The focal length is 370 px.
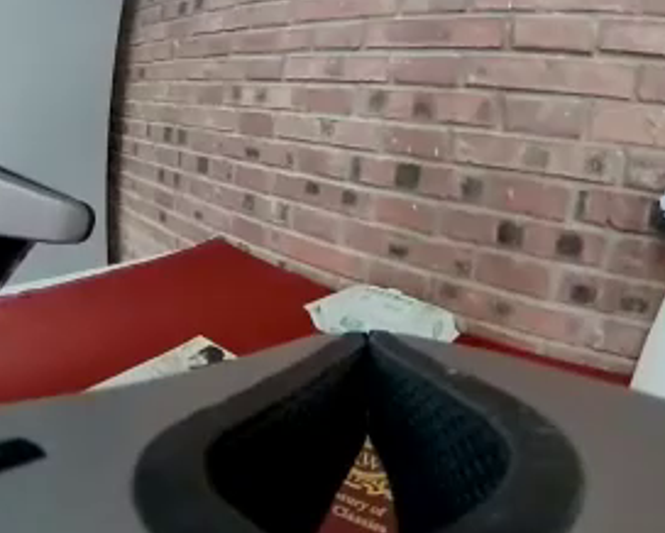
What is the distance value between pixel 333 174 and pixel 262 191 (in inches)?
7.40

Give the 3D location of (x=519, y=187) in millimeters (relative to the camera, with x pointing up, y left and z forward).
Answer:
(102, -263, 474)

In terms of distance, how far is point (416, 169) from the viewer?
555 mm

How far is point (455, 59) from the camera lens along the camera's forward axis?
1.529ft

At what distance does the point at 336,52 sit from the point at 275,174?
27.4 cm

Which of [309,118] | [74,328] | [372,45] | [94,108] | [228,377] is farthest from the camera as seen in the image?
[94,108]

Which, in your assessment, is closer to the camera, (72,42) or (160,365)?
(160,365)

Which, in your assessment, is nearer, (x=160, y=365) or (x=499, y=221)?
(x=160, y=365)

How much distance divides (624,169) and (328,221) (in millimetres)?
488

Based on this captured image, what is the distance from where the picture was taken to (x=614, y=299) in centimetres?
44.2

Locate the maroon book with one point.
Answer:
[348,526]

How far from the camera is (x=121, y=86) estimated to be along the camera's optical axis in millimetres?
1050

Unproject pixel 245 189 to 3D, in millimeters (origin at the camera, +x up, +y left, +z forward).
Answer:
(162, 191, 790)

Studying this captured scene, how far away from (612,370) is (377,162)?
1.590 feet

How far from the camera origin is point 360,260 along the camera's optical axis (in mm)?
663

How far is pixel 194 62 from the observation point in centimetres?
80.6

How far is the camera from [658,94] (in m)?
0.33

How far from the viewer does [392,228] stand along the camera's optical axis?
61.0 cm
